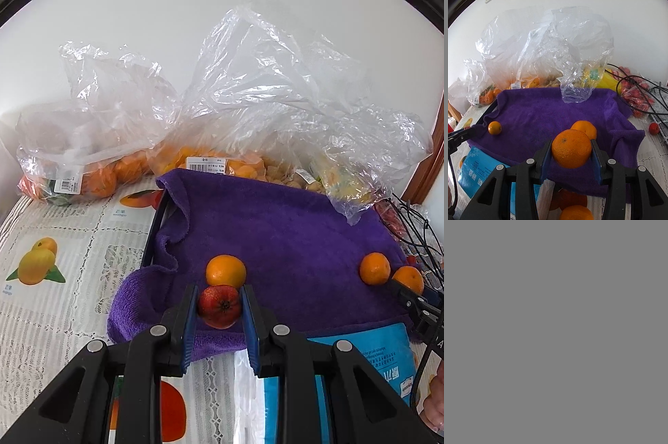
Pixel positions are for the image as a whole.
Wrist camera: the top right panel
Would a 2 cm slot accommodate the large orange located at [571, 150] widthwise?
No
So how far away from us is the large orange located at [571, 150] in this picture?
It's 8.8 cm away.
